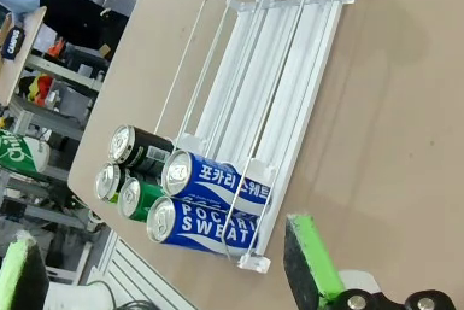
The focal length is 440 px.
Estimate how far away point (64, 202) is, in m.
2.91
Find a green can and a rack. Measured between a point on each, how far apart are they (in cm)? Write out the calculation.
Green can: pixel (139, 194), depth ≈ 52.5 cm
Rack: pixel (248, 124), depth ≈ 61.2 cm
Offset in the image plane ≈ 16.6 cm
Depth offset = 61.2 - 52.5 = 8.7 cm
Straight-line distance = √(offset in the image plane² + depth offset²) = √(16.6² + 8.7²) = 18.7 cm
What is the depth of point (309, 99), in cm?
53.8
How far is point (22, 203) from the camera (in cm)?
273.7
